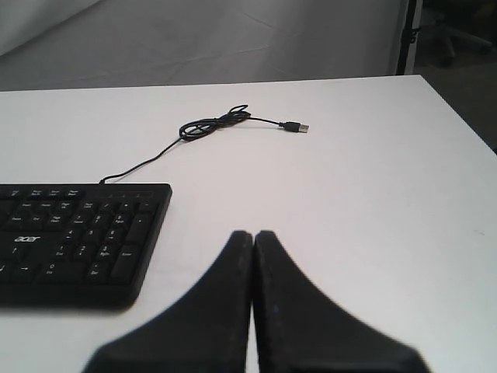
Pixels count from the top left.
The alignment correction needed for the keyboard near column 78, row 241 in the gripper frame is 13.9 cm to the left and 9.1 cm down.
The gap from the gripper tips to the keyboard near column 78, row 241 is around 24.3 cm.
